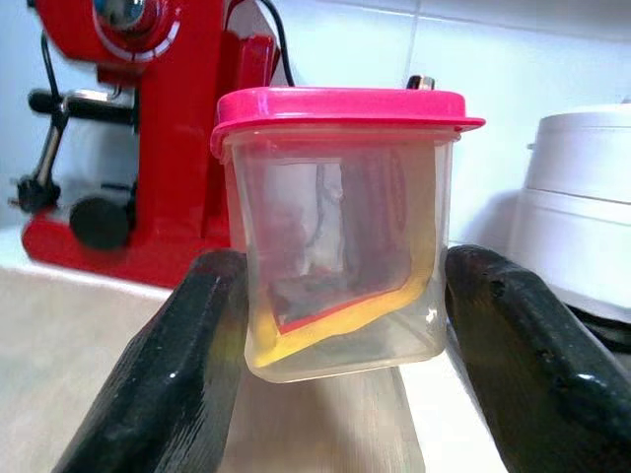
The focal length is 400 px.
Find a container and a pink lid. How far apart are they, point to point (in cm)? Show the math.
Container: pixel (338, 171), depth ≈ 10.0 cm
Pink lid: pixel (261, 105), depth ≈ 9.2 cm
Gap in the image plane ≈ 2.3 cm
Depth gap = 10.0 - 9.2 = 0.8 cm
Distance = √(gap in the image plane² + depth gap²) = √(2.3² + 0.8²) = 2.4 cm
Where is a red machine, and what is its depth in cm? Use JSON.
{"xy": [170, 49], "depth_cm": 32.7}
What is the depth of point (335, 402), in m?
0.22
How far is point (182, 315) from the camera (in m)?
0.07
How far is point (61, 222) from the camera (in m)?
0.37
